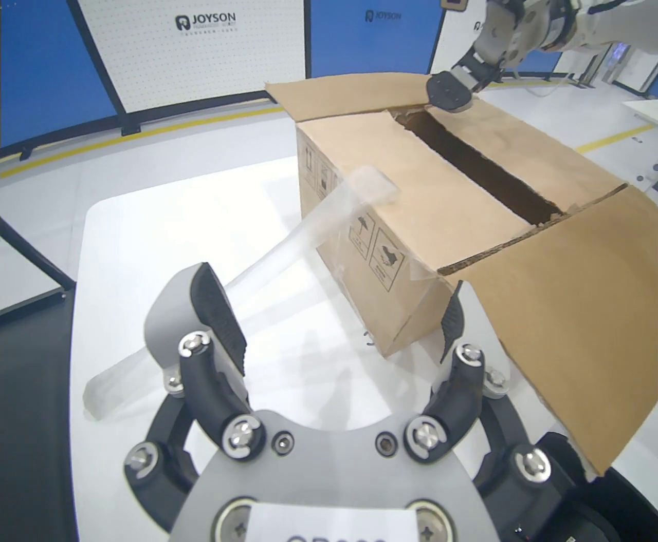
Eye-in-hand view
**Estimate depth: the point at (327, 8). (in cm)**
178.8 centimeters.

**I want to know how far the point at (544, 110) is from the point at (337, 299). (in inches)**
153.6 inches.

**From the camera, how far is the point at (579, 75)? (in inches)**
134.8 inches.

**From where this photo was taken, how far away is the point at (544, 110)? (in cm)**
266.3 centimeters.

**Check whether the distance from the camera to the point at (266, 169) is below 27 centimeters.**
No.

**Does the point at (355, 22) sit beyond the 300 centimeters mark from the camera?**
No.

